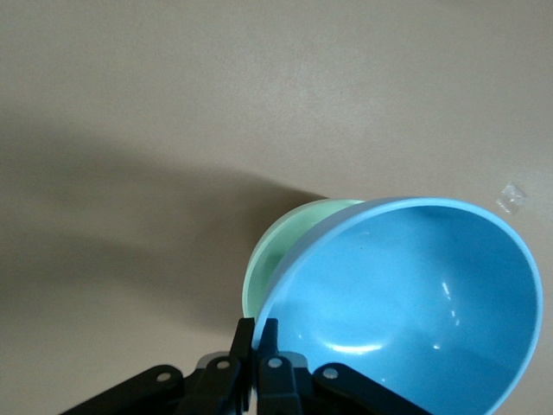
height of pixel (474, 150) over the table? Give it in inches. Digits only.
0.0
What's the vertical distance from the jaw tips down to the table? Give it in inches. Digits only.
4.4
